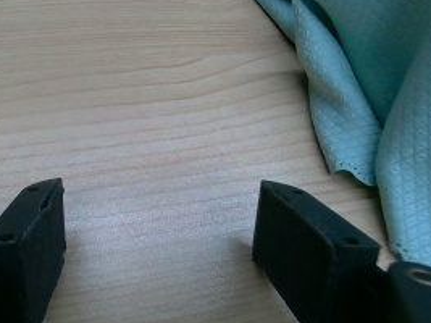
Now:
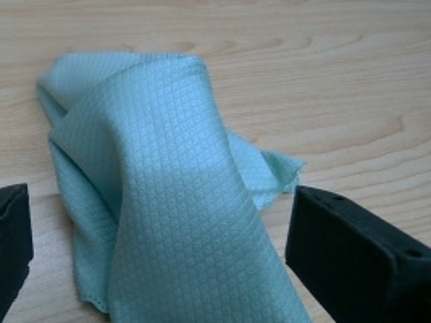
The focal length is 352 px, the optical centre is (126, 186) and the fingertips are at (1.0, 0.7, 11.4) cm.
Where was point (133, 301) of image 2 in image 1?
[419, 165]
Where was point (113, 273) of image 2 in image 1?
[385, 137]
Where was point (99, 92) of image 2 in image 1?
out of view
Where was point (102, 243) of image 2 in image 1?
[362, 106]
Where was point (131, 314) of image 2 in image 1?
[417, 180]
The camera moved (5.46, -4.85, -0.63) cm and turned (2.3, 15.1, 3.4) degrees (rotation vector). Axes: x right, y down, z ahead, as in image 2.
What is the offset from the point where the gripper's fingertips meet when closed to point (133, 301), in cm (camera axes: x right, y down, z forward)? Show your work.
In image 1: (419, 165)
Lens distortion: small
With the camera's turn undone = (419, 165) rotated by (-2.3, -15.1, -3.4) degrees = (286, 169)
Disparity in x = 286 - 133 = 153 px
Pixels from centre = 286 - 126 = 160 px
Depth = (focal length * move right - pixels from centre * move ahead) / disparity = (352 * 5.46 - 160 * (-0.63)) / 153 = (1921.92 - (-100.8)) / 153 = 2022.72 / 153 = 13.2 cm
Right of the camera = (x - centre x) * depth / focal length = (133 - 126) * 13.2 / 352 = 0.3 cm
Down from the camera = (y - centre y) * depth / focal length = (301 - 186) * 13.2 / 352 = 4.3 cm
From the fingertips = (right, down, depth) - fingertips = (0.3, 4.3, 13.2) - (1.0, 0.7, 11.4) = (-0.7, 3.6, 1.8) cm
If I closed now, would that point be between the fingertips? no
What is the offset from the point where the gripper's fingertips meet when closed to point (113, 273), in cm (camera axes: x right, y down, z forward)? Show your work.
In image 1: (385, 137)
Lens distortion: small
With the camera's turn undone = (385, 137) rotated by (-2.3, -15.1, -3.4) degrees = (260, 146)
Disparity in x = 260 - 113 = 147 px
Pixels from centre = 260 - 126 = 134 px
Depth = (focal length * move right - pixels from centre * move ahead) / disparity = (352 * 5.46 - 134 * (-0.63)) / 147 = (1921.92 - (-84.42)) / 147 = 2006.34 / 147 = 13.6 cm
Right of the camera = (x - centre x) * depth / focal length = (113 - 126) * 13.6 / 352 = -0.5 cm
Down from the camera = (y - centre y) * depth / focal length = (273 - 186) * 13.6 / 352 = 3.4 cm
From the fingertips = (right, down, depth) - fingertips = (-0.5, 3.4, 13.6) - (1.0, 0.7, 11.4) = (-1.5, 2.7, 2.2) cm
If I closed now, would that point be between the fingertips? no
